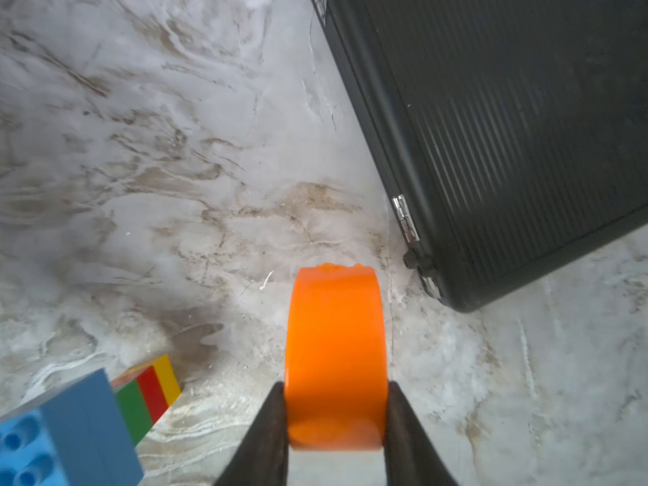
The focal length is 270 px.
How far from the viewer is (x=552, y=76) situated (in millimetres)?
165

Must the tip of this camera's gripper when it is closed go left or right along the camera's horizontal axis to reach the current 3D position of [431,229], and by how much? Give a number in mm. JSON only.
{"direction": "right", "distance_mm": 63}

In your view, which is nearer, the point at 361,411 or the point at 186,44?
the point at 361,411

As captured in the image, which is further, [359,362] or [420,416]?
[420,416]

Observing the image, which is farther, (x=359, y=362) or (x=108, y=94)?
(x=108, y=94)

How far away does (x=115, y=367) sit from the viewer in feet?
0.720

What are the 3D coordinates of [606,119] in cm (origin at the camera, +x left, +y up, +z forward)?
(-18.3, 7.4, 16.6)

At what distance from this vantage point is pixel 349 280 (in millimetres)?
101

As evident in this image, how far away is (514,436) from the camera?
0.235 m

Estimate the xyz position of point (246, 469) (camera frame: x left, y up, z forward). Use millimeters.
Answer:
(17, -47, 62)

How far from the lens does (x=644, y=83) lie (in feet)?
0.542

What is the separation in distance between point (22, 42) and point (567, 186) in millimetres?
399

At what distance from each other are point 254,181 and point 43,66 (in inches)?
6.80

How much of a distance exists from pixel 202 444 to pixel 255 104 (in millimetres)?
256

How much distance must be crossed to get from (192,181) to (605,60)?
29.6 cm

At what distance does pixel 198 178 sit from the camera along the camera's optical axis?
0.221m

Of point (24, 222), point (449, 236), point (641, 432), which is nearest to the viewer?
point (449, 236)

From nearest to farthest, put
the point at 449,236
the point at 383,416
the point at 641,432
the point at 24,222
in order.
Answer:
1. the point at 383,416
2. the point at 449,236
3. the point at 24,222
4. the point at 641,432

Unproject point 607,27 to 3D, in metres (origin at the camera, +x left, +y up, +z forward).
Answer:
(-0.182, 0.128, 0.164)

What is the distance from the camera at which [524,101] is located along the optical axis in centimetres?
16.5

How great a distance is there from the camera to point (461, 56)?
6.46 inches

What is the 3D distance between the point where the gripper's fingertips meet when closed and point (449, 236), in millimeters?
115

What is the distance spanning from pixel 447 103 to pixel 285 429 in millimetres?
180

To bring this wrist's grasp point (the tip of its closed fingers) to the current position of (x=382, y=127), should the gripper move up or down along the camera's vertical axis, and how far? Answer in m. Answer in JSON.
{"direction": "up", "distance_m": 0.119}

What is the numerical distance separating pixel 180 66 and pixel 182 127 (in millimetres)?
45

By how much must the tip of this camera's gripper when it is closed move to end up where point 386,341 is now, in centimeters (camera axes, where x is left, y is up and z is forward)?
(-4.8, -2.8, 13.4)

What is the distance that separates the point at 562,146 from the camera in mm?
167
